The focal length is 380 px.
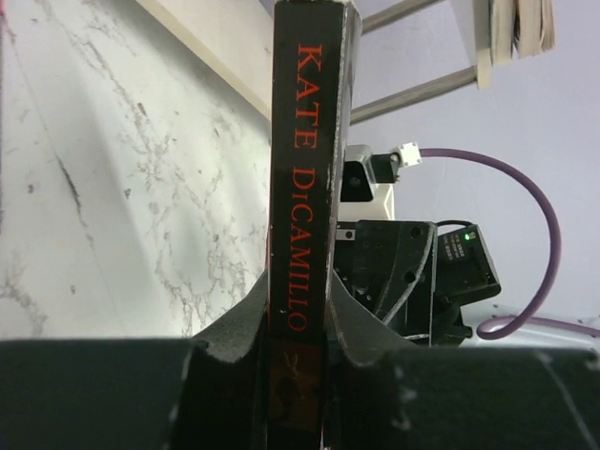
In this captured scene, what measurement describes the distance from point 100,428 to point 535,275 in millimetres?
844

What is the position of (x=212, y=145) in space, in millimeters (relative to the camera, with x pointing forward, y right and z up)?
(488, -114, 104)

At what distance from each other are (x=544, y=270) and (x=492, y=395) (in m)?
0.82

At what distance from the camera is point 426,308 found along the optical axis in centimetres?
25.4

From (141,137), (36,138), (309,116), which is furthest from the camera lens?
(141,137)

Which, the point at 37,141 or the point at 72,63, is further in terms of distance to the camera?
the point at 72,63

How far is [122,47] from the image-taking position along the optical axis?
38.1 centimetres

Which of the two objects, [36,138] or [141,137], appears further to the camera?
[141,137]

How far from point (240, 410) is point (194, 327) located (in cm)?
34.4

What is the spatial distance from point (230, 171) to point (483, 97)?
49.2cm

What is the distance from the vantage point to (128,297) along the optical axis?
0.32 m

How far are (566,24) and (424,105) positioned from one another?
0.825ft

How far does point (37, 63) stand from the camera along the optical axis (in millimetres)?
294

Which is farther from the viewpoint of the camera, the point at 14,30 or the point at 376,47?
the point at 376,47

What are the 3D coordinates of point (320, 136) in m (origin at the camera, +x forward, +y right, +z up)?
(0.069, 0.004, 0.016)

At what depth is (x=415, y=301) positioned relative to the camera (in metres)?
0.26

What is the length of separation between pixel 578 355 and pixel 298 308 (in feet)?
0.18

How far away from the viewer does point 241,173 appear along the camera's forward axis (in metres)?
0.54

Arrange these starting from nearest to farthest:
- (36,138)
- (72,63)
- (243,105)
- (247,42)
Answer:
(36,138) < (72,63) < (247,42) < (243,105)

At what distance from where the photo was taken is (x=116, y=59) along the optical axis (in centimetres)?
37.1

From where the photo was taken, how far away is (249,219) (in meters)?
0.53

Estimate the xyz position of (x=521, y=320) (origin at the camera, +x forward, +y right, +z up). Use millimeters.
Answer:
(370, 223, -96)

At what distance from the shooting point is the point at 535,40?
15.03 inches
